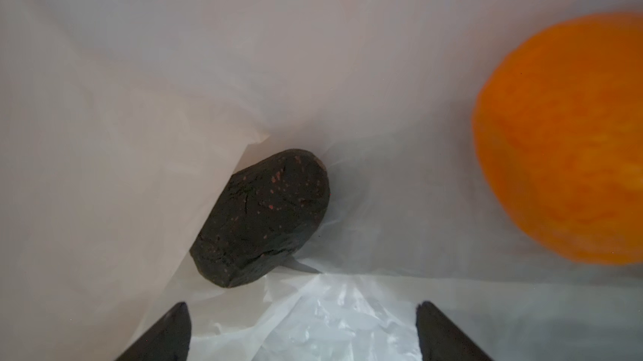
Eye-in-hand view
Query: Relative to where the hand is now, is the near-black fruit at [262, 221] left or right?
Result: left
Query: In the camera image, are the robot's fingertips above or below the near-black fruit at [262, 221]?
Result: below
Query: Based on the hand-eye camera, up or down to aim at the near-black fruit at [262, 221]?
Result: up
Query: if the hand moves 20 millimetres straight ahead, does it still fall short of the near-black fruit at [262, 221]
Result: yes
